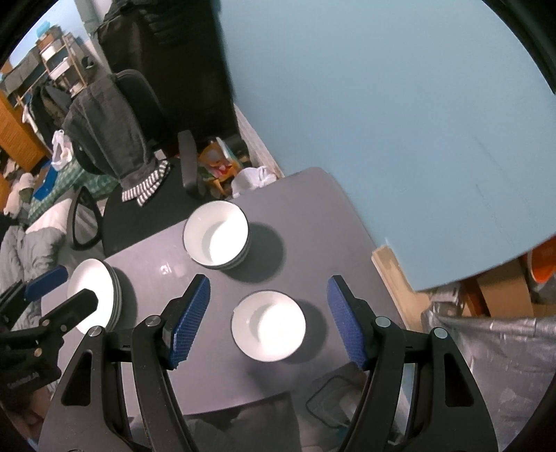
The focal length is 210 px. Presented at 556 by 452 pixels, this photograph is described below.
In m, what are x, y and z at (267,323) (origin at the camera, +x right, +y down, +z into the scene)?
(-0.004, 0.161, 0.326)

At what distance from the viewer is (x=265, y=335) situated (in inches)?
12.54

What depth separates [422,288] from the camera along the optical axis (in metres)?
0.271

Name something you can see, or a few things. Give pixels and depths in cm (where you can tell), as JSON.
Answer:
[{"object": "grey table", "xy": [313, 223], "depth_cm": 39.6}, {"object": "single small bowl", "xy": [268, 326], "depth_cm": 32.5}, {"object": "black office chair", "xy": [168, 200], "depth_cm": 70.1}, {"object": "silver bag", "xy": [493, 348]}]

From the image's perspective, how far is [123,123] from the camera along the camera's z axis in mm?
579

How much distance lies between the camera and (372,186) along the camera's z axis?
31.6 centimetres

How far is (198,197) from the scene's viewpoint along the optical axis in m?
0.592

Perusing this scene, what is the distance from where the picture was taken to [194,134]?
103.3 centimetres

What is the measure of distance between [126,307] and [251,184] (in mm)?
613

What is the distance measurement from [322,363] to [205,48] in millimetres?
1086

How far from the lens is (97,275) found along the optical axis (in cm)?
36.2

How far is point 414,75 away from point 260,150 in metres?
0.831

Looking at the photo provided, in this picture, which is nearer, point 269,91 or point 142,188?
point 269,91

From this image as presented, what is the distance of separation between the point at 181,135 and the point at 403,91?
0.641 m

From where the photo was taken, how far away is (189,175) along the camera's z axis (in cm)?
53.8

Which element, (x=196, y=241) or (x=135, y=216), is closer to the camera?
(x=196, y=241)

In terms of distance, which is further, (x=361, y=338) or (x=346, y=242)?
(x=346, y=242)

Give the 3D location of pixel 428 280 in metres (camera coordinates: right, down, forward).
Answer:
(0.239, 0.082, 0.249)
